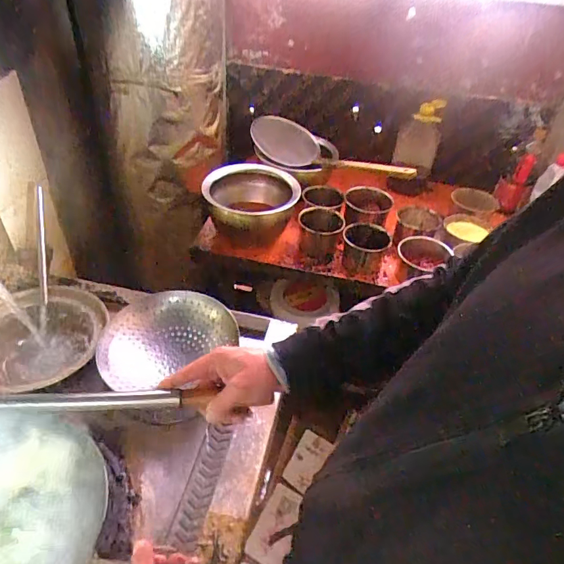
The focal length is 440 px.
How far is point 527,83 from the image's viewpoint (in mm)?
1548

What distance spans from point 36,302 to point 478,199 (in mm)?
1455

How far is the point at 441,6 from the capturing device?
4.236 feet

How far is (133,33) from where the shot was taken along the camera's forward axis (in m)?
1.036

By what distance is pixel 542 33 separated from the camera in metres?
1.485

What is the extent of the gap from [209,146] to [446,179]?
0.890 metres

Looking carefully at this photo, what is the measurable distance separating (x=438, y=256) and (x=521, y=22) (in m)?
0.859

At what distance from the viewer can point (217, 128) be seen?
4.778 feet

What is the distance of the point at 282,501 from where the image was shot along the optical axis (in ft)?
4.756

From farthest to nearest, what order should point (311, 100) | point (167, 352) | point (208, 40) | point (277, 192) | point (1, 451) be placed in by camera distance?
point (311, 100) → point (277, 192) → point (208, 40) → point (167, 352) → point (1, 451)

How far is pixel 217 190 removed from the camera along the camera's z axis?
1.345 meters

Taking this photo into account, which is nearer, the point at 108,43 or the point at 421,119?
the point at 108,43

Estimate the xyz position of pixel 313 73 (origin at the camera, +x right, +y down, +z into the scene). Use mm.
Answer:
(118, -772, 1632)

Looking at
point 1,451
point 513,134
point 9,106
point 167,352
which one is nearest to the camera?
point 1,451

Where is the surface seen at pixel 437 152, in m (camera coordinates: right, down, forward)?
(0.568, -0.472, 1.612)

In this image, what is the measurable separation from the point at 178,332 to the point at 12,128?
707 millimetres

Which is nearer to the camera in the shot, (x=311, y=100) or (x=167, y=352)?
(x=167, y=352)

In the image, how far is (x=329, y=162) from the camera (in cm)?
143.4

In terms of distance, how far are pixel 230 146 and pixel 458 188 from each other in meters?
0.861

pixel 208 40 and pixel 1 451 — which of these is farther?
pixel 208 40

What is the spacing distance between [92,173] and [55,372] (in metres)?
0.755

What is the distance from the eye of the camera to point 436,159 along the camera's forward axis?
1.623 m

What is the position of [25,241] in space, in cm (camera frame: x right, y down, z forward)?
(-68.1, -10.8, 117.4)
